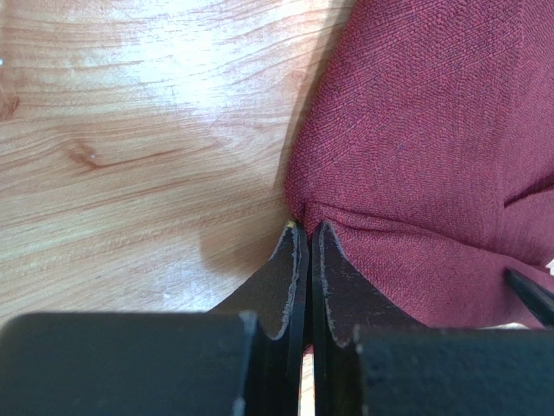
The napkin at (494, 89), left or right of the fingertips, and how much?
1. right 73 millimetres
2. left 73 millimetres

1

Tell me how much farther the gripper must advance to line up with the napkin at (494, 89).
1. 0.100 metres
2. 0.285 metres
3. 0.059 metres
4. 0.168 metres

3

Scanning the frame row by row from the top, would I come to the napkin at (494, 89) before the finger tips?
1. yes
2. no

1

